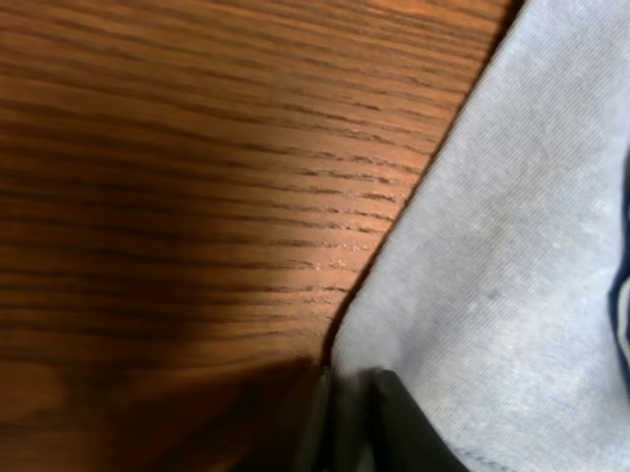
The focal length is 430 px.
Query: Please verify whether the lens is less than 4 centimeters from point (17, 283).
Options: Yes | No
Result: No
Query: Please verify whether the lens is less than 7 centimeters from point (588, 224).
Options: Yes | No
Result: No
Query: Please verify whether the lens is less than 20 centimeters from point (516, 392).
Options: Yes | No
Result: Yes
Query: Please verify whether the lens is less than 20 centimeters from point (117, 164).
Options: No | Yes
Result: Yes
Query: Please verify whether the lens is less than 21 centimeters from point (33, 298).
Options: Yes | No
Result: Yes
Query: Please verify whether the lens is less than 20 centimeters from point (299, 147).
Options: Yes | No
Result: Yes
